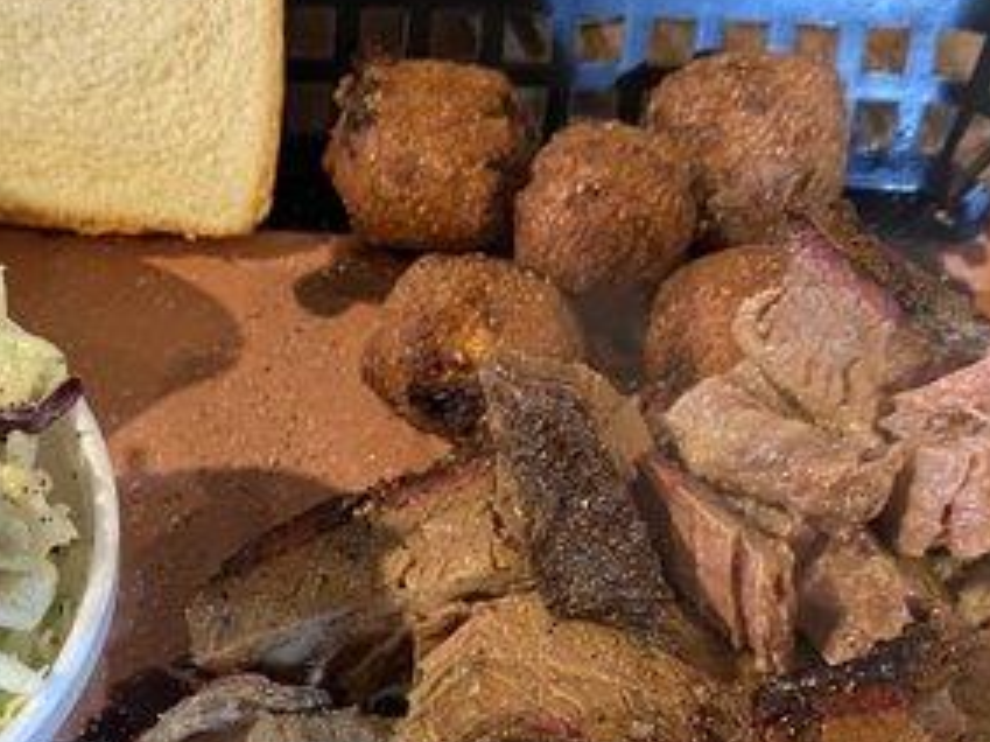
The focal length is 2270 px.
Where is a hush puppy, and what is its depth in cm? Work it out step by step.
Pixel: (460, 337)
Opposite edges: (369, 383), (557, 292)
Size in pixels = sqrt((557 - 369)^2 + (383 - 292)^2) = 209 px
Actual size ≈ 3.6 cm
Depth = focal length * actual size / size in pixels = 2270 * 3.6 / 209 = 39.1 cm
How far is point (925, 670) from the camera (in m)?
0.335
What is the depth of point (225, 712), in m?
0.354
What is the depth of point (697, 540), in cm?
35.7
